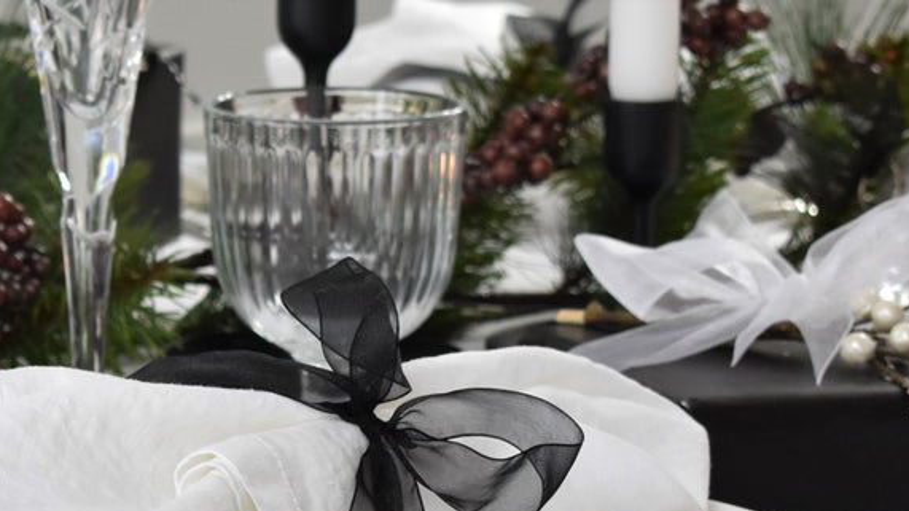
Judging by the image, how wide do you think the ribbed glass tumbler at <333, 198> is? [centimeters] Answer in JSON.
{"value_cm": 9.6}
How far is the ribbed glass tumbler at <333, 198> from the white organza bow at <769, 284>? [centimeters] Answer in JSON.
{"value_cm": 16.8}
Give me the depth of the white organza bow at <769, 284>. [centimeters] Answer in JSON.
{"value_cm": 105.2}
